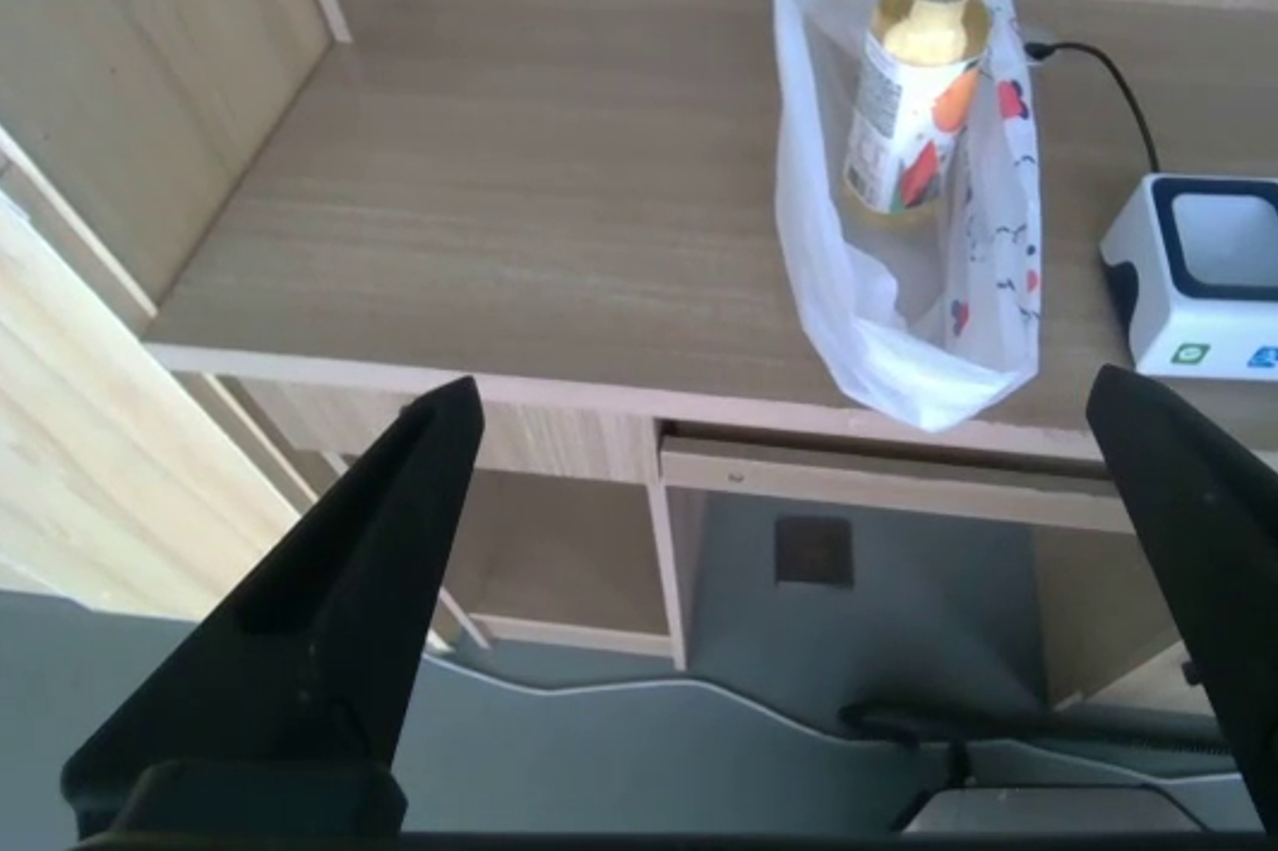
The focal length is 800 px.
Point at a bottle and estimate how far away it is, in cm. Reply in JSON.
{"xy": [930, 22], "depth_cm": 43.5}
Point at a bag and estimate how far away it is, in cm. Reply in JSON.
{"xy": [918, 299], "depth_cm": 50.7}
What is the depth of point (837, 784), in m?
1.01
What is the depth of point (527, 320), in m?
0.50
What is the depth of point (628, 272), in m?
0.52
